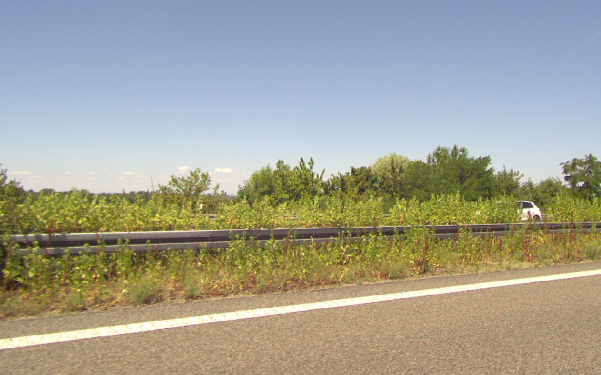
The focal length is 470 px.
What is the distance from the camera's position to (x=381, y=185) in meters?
44.2

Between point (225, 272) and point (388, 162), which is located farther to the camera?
point (388, 162)

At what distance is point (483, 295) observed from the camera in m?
6.95

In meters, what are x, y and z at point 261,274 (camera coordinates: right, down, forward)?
(-0.64, 1.34, 7.64)

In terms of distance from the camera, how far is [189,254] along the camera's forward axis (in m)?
8.37

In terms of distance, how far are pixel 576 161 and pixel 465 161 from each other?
2300cm

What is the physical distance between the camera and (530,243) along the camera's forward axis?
12507mm

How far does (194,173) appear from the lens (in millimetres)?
36056

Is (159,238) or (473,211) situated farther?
(473,211)

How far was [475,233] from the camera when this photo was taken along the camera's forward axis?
38.7ft

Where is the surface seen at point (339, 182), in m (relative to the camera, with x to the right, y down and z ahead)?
(3.31, -0.40, 40.66)

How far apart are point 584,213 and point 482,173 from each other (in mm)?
34960

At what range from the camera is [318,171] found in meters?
40.5

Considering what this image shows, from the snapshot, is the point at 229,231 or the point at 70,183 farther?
the point at 229,231

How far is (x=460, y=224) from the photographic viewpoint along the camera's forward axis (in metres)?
11.0

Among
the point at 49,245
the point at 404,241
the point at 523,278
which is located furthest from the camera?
the point at 404,241

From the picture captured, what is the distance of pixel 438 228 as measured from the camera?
11.1m

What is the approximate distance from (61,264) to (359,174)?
3722 cm

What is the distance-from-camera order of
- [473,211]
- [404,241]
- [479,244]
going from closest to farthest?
[404,241], [479,244], [473,211]

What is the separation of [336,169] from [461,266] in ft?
102

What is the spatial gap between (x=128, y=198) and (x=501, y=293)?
19.6 ft

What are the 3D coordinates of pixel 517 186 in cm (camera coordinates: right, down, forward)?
(2553, -15, 5693)

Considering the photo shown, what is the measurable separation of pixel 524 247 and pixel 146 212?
9.18m
